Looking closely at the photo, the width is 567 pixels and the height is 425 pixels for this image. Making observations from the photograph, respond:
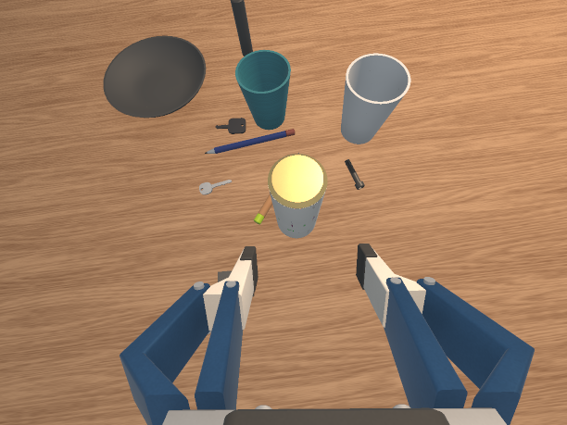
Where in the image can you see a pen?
(252,142)

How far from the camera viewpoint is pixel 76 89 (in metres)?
0.430

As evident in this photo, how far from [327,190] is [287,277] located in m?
0.134

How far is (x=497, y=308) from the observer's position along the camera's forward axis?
0.296 m

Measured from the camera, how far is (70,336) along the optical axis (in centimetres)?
30.8

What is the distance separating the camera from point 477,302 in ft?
0.982

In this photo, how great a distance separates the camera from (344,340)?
0.293 metres

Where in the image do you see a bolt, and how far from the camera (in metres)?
(354, 175), 0.348 metres

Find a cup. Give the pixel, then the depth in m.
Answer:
[371,85], 0.336 m

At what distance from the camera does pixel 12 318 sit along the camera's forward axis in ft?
1.044

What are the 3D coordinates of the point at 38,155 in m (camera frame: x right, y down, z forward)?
(-0.387, -0.090, 0.393)

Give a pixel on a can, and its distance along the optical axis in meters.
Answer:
(296, 193), 0.210 meters

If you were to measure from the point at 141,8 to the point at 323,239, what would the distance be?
565 mm

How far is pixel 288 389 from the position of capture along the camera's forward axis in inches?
11.03

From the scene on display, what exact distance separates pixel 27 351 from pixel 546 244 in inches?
26.46

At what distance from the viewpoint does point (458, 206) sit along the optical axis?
13.26 inches

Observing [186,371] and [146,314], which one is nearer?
[186,371]

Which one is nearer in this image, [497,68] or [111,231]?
[111,231]

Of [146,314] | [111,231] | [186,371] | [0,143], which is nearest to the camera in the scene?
[186,371]

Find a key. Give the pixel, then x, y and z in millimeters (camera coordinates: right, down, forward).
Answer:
(209, 187), at (-107, -36, 359)

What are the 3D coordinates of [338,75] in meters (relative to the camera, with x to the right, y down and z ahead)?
(0.093, -0.230, 0.415)

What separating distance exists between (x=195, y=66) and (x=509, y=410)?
0.506 meters

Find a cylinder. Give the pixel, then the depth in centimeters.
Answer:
[241,23], 38.0 centimeters
